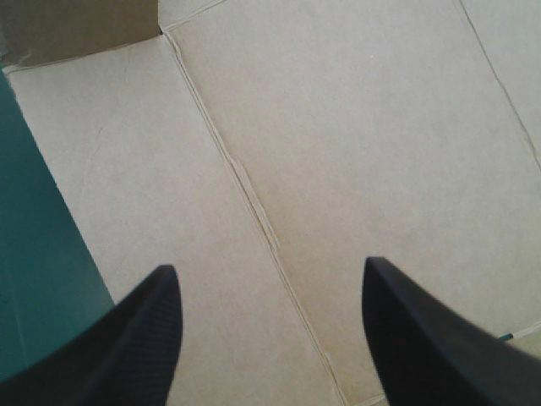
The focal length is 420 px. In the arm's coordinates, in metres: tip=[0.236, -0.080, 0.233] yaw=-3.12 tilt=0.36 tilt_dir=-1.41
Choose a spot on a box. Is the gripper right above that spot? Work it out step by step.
Box: at (254, 204)
Where the gripper would land: (282, 226)
Offset right in the image ≈ -0.019 m
Offset up in the image ≈ 0.015 m
Image right, in the arm's axes = (cos(yaw), sin(yaw)) = (cos(-3.12), sin(-3.12)) = (-1.000, -0.022)
Image up, in the arm's axes = (-sin(yaw), cos(yaw)) = (0.022, -1.000)
Move = offset right × image right + offset up × image up = -0.019 × (-1.000, -0.022) + 0.015 × (0.022, -1.000) = (0.019, -0.015) m
Goal = tip + move = (0.236, -0.080) + (0.019, -0.015) = (0.255, -0.095) m
Distance to move = √(0.019² + (-0.015)²) = 0.024 m
Lined up (within 0.02 m)? 0.024 ≥ 0.02, so no
